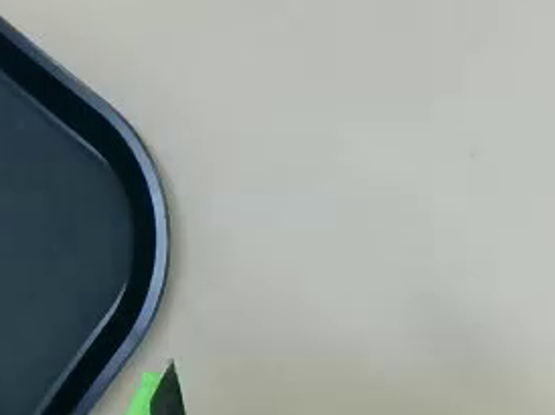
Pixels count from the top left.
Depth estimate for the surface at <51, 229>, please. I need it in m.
0.251
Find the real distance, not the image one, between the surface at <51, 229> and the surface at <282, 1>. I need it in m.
0.117
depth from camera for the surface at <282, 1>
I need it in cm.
26.3
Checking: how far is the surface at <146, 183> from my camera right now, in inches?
9.6
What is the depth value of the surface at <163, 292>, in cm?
25.0
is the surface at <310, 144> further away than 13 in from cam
no
